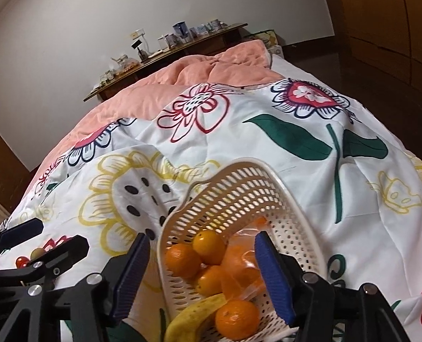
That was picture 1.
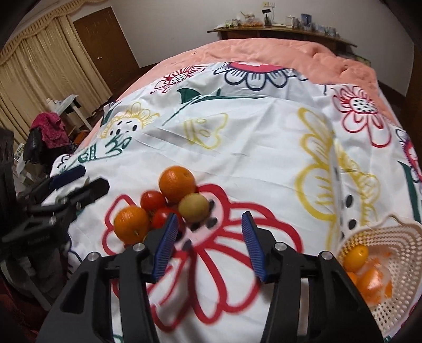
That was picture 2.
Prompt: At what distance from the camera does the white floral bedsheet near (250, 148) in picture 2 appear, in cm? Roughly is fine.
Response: Seen from the camera, the white floral bedsheet near (250, 148) in picture 2 lies at a depth of 17 cm.

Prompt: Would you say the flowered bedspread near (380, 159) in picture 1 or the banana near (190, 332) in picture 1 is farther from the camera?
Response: From the camera's viewpoint, the farther of the flowered bedspread near (380, 159) in picture 1 and the banana near (190, 332) in picture 1 is the flowered bedspread.

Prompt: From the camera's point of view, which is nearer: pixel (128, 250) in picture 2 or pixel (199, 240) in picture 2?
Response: Looking at pixel (128, 250) in picture 2 and pixel (199, 240) in picture 2, the camera sits closer to pixel (128, 250) in picture 2.

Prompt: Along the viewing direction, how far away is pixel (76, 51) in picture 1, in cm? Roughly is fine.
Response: Pixel (76, 51) in picture 1 lies at roughly 213 cm from the camera.

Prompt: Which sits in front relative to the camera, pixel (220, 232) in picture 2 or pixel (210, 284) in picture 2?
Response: Depth-wise, of pixel (220, 232) in picture 2 and pixel (210, 284) in picture 2, the nearer is pixel (210, 284) in picture 2.

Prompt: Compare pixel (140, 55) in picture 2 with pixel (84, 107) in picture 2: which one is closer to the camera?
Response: In the comparison between pixel (140, 55) in picture 2 and pixel (84, 107) in picture 2, the closer to the camera is pixel (84, 107) in picture 2.

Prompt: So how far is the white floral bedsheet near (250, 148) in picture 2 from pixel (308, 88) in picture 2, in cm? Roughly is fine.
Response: distance from the white floral bedsheet near (250, 148) in picture 2 to pixel (308, 88) in picture 2 is roughly 25 cm

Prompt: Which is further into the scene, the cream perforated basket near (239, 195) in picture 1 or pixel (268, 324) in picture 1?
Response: Between the cream perforated basket near (239, 195) in picture 1 and pixel (268, 324) in picture 1, the one lying at greater depth is the cream perforated basket near (239, 195) in picture 1.

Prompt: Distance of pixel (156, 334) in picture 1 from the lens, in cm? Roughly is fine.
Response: Pixel (156, 334) in picture 1 sits 15 cm from the camera.

